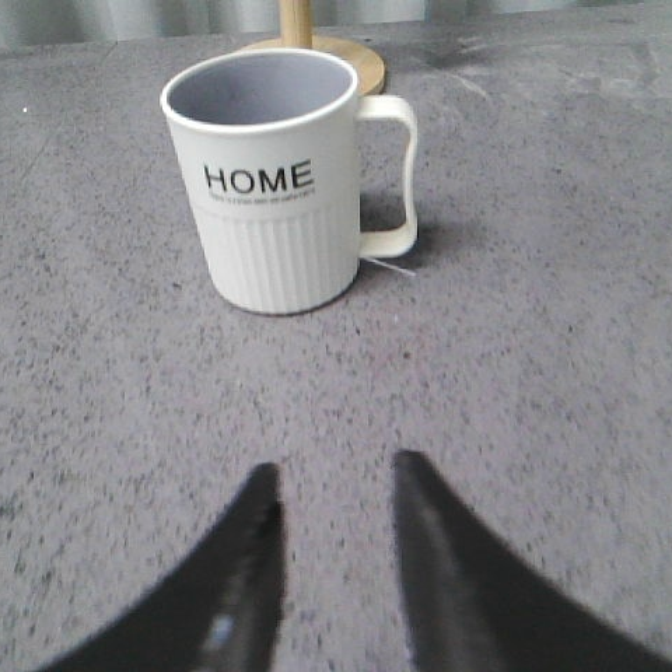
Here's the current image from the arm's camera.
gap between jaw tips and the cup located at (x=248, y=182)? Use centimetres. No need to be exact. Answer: Close to 19 centimetres.
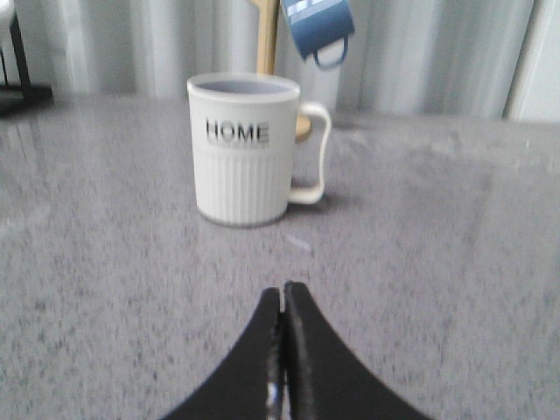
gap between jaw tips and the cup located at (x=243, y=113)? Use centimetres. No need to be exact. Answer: Close to 20 centimetres.
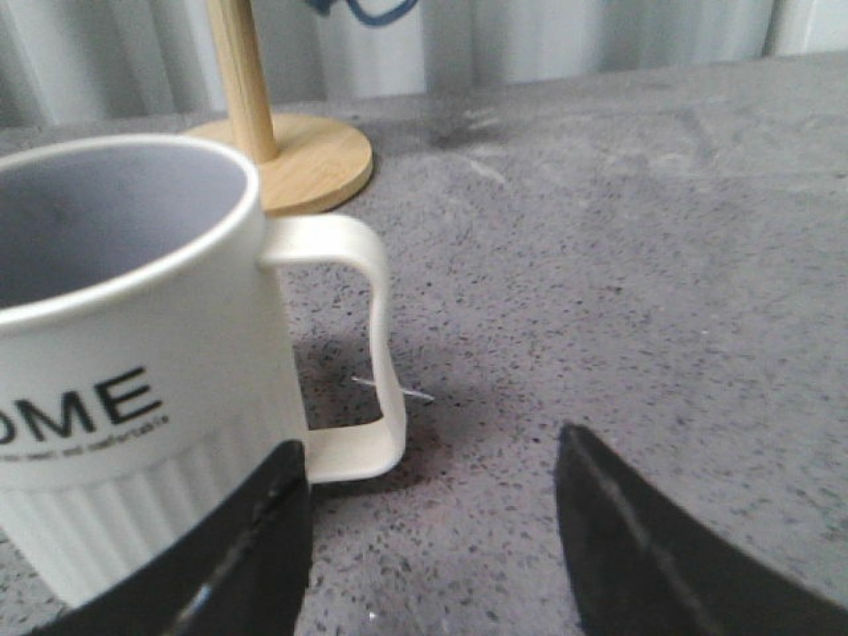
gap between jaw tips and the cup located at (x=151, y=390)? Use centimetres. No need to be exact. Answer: Close to 6 centimetres.
